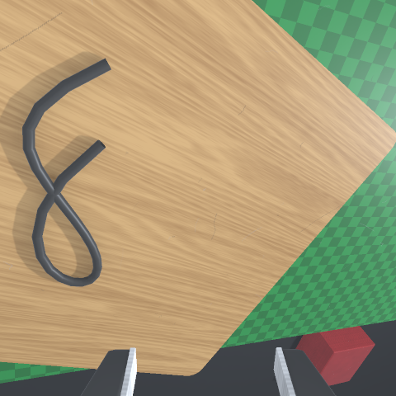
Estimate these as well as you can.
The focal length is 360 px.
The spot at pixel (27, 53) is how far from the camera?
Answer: Around 17.6 cm.
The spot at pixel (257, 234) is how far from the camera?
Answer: Around 30.2 cm.
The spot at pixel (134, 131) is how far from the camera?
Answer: Around 21.7 cm.
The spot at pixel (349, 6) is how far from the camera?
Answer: Around 22.0 cm.
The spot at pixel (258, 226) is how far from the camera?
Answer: Around 29.7 cm.
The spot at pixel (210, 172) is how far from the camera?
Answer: Around 25.2 cm.
